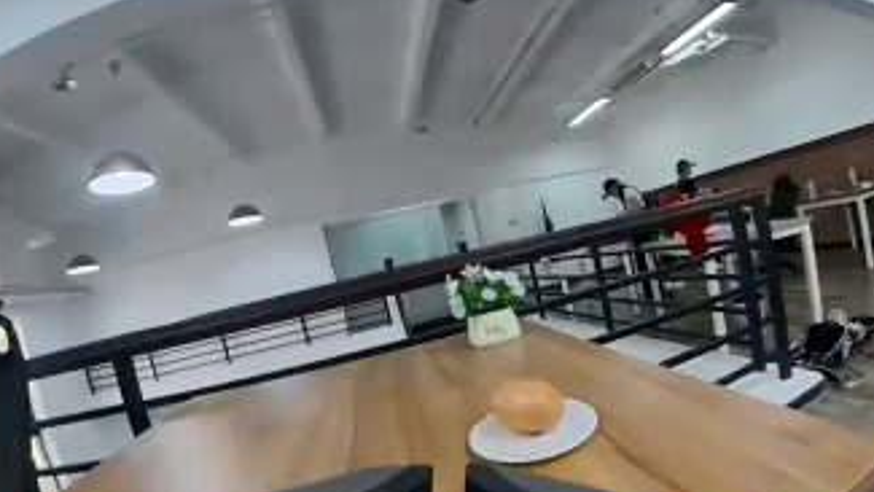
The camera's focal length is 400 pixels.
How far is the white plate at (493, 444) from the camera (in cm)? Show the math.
True size: about 14.6 cm
Opposite edges: (472, 446), (596, 421)
Size in the image = sqrt((596 - 472)^2 + (446 - 421)^2) = 126 px
Distance = focal length * true size / size in the image = 400 * 14.6 / 126 = 46.3 cm
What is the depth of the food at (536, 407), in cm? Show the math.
True size: about 8.0 cm
Opposite edges: (493, 407), (563, 407)
Size in the image = 563 - 493 = 70 px
Distance = focal length * true size / size in the image = 400 * 8.0 / 70 = 45.7 cm
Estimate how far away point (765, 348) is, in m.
1.668
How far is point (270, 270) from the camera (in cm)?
593.6
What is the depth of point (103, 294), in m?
5.295
